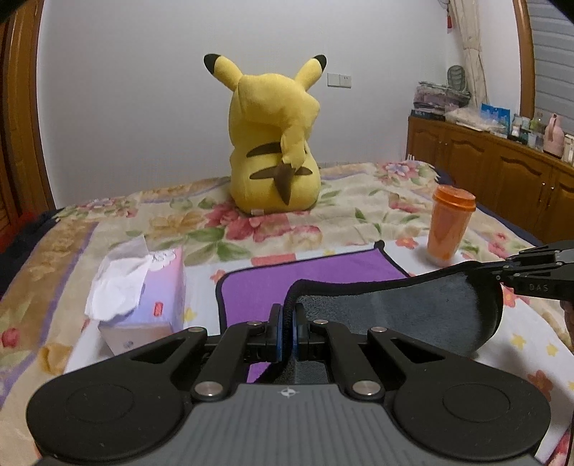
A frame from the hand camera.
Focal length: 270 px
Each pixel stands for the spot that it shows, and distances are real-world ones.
From the spot at pixel (84,225), how far is the spot at pixel (156,111)? Roughly is fine. Reply in plain English.
=> Just about 1.04 m.
How far is the spot at pixel (227,130) located from the spot at pixel (497,253)? Roughly is fine. Reply in plain English.
=> I get 1.48 m.
The spot at pixel (175,373) or the spot at pixel (227,130): which one is farther away from the camera? Reply in plain English.
=> The spot at pixel (227,130) is the more distant one.
Tell me the distance from the camera to the spot at pixel (497,136). Roughly is fine. Reply in plain English.
=> About 1.04 m.
